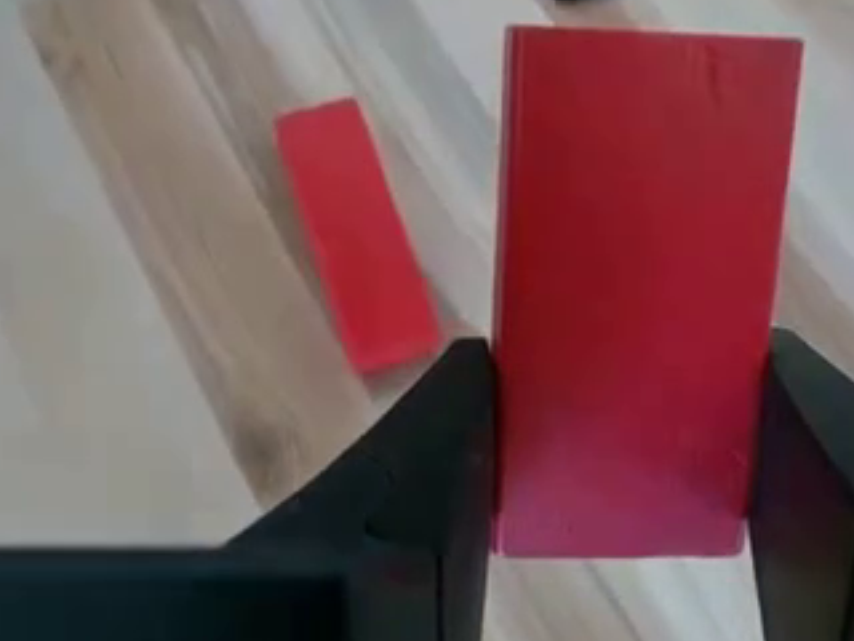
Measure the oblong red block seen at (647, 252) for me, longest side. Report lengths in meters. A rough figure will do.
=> About 0.06m.
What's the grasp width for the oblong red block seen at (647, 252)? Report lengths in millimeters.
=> About 29mm.
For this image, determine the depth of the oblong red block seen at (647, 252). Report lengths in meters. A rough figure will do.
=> About 0.09m.
